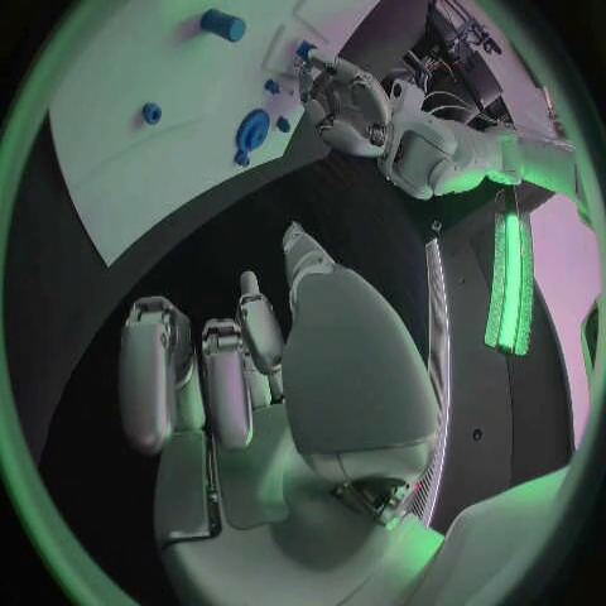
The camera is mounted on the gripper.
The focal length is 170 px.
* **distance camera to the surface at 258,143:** 22 centimeters
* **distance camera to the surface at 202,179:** 21 centimeters
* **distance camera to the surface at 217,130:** 16 centimeters
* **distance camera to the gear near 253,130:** 20 centimeters
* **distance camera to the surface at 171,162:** 13 centimeters
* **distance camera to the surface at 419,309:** 168 centimeters
